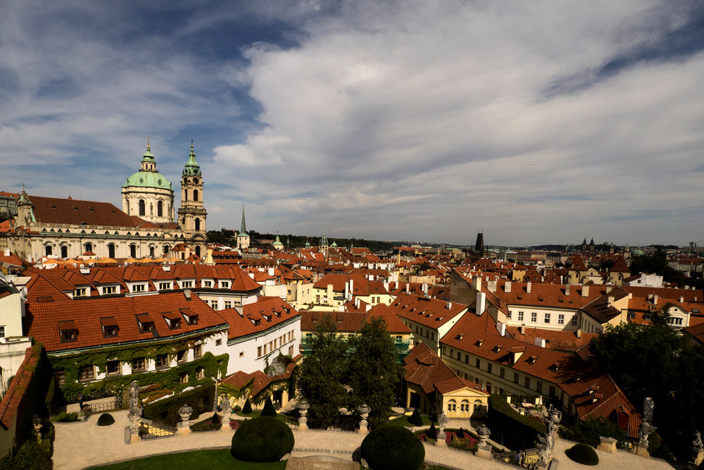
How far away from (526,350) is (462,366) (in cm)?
815

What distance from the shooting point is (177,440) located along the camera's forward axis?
21875 mm

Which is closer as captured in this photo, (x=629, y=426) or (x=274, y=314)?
(x=629, y=426)

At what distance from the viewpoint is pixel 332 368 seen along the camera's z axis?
27234 mm

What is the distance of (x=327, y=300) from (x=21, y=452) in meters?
52.5

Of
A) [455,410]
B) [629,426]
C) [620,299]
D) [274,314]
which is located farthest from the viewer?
[620,299]

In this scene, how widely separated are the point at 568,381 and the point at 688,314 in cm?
3228

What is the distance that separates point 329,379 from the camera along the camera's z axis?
2655 cm

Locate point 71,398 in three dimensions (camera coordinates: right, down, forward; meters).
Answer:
(-19.59, 11.41, 24.72)

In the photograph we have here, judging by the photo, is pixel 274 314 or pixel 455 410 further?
pixel 274 314

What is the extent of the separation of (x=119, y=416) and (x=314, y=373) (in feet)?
44.3

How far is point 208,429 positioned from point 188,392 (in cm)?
480

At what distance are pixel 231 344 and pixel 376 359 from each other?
13949 millimetres

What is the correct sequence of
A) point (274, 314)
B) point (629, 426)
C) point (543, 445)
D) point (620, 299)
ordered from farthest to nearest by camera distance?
1. point (620, 299)
2. point (274, 314)
3. point (629, 426)
4. point (543, 445)

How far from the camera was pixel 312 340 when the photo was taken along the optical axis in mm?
29062

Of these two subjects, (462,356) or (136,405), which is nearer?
(136,405)

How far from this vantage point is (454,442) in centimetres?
2447

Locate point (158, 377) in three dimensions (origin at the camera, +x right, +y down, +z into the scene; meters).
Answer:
(-15.15, 11.11, 27.64)

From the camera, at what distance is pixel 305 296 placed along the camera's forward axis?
6688 cm

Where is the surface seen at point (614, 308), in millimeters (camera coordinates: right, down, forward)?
(35799, 10091, 48312)

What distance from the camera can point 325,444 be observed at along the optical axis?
75.6 feet

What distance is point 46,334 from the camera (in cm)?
2528

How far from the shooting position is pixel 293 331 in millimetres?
43781
